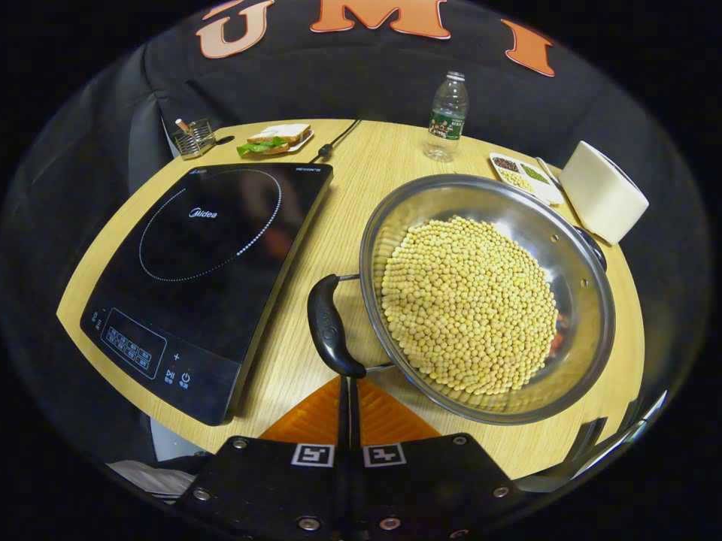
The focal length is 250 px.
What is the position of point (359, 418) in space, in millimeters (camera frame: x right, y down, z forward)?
(0, 77, 92)

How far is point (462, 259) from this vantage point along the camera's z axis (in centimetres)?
24.8

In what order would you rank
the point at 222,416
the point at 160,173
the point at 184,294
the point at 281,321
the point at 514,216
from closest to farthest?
the point at 222,416 < the point at 184,294 < the point at 281,321 < the point at 514,216 < the point at 160,173

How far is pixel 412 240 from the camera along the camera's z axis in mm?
259

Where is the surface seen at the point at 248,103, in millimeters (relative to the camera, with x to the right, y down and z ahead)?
(-339, -604, 516)

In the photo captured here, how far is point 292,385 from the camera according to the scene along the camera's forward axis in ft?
0.582

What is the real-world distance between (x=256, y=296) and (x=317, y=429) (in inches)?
4.96

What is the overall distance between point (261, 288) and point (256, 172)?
0.625ft

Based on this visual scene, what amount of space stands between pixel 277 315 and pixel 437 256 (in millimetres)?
176

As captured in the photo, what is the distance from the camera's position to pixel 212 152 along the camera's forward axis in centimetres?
40.5

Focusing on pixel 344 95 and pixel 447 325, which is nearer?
pixel 447 325

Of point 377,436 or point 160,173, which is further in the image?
point 160,173

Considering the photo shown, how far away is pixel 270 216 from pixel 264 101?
632 mm

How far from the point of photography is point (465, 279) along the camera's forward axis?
23.3cm

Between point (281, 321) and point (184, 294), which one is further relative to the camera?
point (281, 321)

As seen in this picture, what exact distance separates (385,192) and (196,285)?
0.273m

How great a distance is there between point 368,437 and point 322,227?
9.95 inches

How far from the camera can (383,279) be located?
0.228 metres

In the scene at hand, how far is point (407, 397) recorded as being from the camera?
17.5 centimetres

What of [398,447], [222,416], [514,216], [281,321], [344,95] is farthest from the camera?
[344,95]

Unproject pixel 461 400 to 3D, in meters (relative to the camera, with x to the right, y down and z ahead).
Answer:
(0.083, 0.117, 0.156)

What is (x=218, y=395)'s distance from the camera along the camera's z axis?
12.5 cm

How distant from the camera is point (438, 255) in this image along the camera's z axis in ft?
0.813
